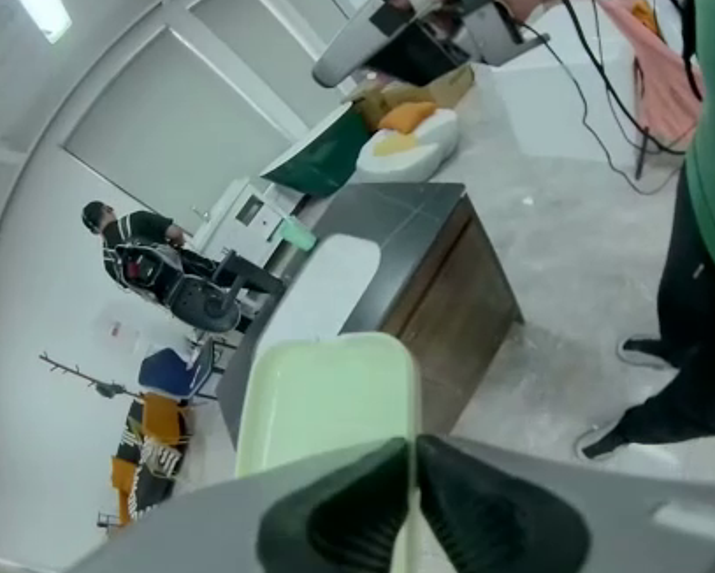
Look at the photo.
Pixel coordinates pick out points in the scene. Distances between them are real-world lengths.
- Based on this photo, what's the distance between point x=368, y=102 and point x=378, y=301?
- About 9.1 ft
- Find the distance between point x=512, y=449 and point x=216, y=85.
- About 12.4 ft
- Please report how much more distance separates the camera from point x=216, y=85 than from point x=512, y=449.
- About 5.3 ft
- How much greater is the camera distance to point x=450, y=136 than to point x=378, y=301?
- About 4.0 ft
- Estimate depth: point x=540, y=88.
- About 3.2 ft
